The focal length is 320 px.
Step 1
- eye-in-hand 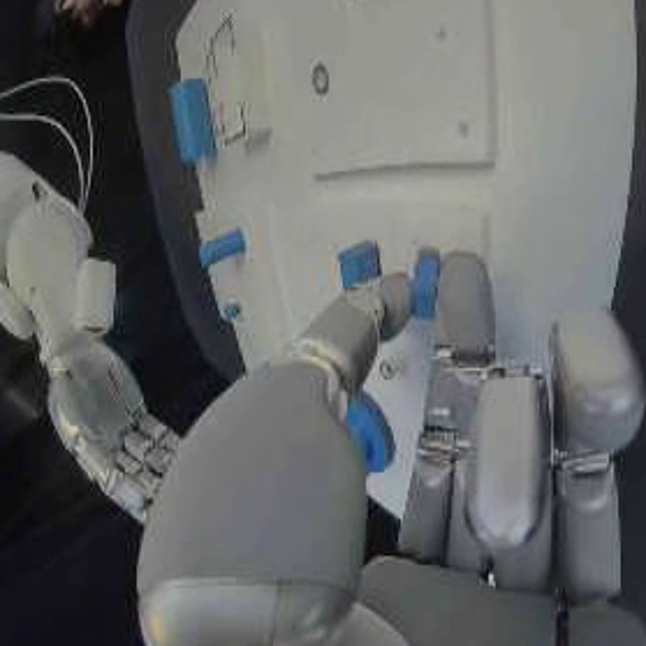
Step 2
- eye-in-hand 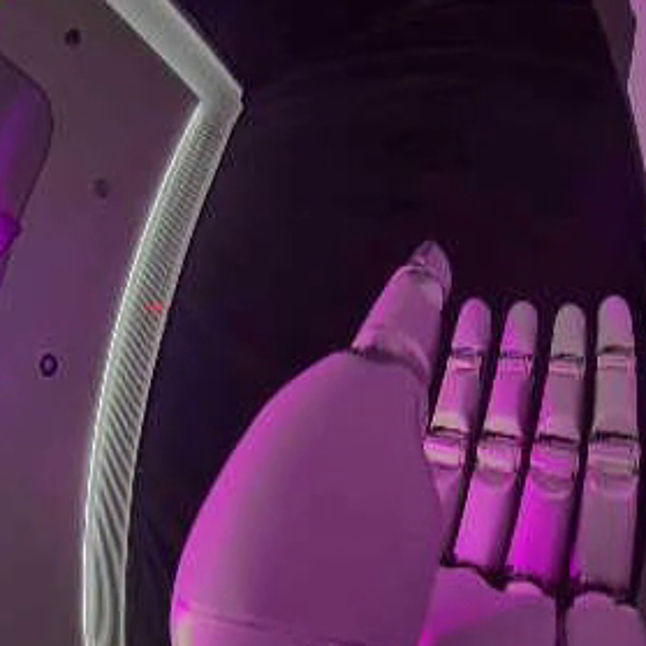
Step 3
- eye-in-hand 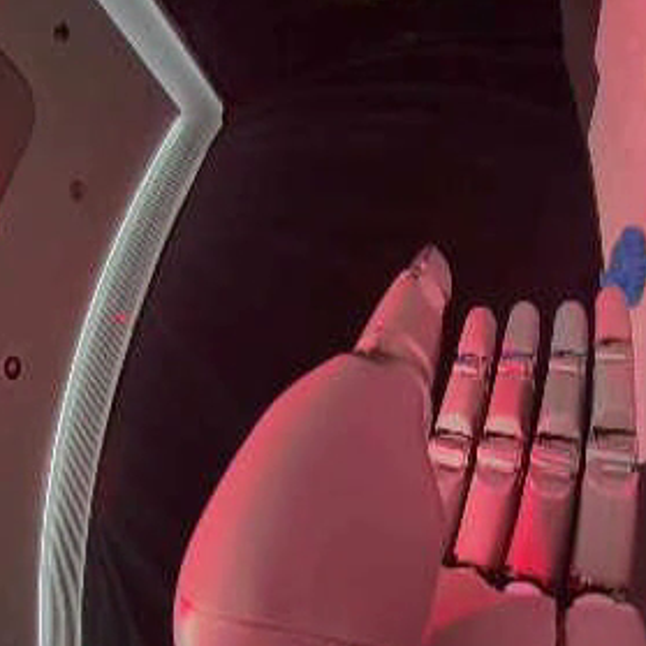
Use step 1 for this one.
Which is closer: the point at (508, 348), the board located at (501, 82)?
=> The board located at (501, 82).
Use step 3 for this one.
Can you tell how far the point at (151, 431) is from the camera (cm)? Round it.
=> 97 centimeters.
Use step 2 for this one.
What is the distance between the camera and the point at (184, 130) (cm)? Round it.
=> 144 centimeters.
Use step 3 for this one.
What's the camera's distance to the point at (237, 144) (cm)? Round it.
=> 142 centimeters.
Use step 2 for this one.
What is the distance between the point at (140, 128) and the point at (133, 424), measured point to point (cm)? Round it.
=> 104 centimeters.
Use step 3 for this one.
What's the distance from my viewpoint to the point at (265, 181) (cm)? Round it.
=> 113 centimeters.
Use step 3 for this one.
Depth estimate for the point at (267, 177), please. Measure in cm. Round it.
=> 113 centimeters.
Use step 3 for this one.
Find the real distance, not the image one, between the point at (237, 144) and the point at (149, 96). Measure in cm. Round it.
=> 50 centimeters.
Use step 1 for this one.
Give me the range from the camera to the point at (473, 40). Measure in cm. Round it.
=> 9 centimeters.
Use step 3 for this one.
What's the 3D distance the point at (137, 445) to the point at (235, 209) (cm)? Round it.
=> 76 centimeters.
